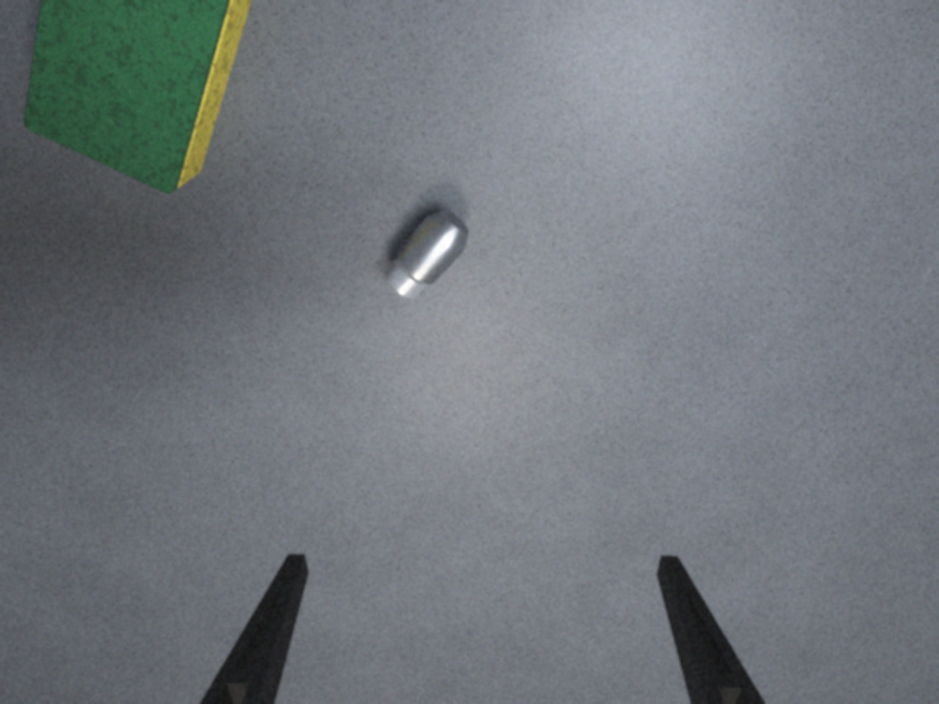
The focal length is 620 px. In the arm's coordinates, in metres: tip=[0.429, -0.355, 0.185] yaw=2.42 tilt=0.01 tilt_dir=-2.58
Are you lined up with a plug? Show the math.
Plug: pixel (427, 254)
Going straight down, the gripper lands at: (480, 222)
Error right in the picture ~ -0.022 m
Error up in the picture ~ -0.006 m
Picture right, in the arm's axes = (cos(yaw), sin(yaw)) = (cos(2.42), sin(2.42)) = (-0.751, 0.661)
Picture up, in the arm's axes = (-sin(yaw), cos(yaw)) = (-0.661, -0.751)
Move = error right * picture right + error up * picture up = -0.022 * (-0.751, 0.661) + (-0.006) * (-0.661, -0.751) = (0.020, -0.010) m
Target = tip + move = (0.429, -0.355) + (0.020, -0.010) = (0.449, -0.365) m
Distance to move = sqrt(0.020**2 + (-0.010)**2) = 0.022 m
Lined up (within 0.02 m)? 0.022 >= 0.02, so no
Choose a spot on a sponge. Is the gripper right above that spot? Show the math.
Sponge: pixel (134, 81)
Going straight down, the gripper lands at: (480, 222)
Error right in the picture ~ -0.124 m
Error up in the picture ~ 0.065 m
Picture right, in the arm's axes = (cos(yaw), sin(yaw)) = (cos(2.42), sin(2.42)) = (-0.751, 0.661)
Picture up, in the arm's axes = (-sin(yaw), cos(yaw)) = (-0.661, -0.751)
Move = error right * picture right + error up * picture up = -0.124 * (-0.751, 0.661) + 0.065 * (-0.661, -0.751) = (0.050, -0.131) m
Target = tip + move = (0.429, -0.355) + (0.050, -0.131) = (0.479, -0.486) m
Distance to move = sqrt(0.050**2 + (-0.131)**2) = 0.140 m
Lined up (within 0.02 m)? 0.140 >= 0.02, so no
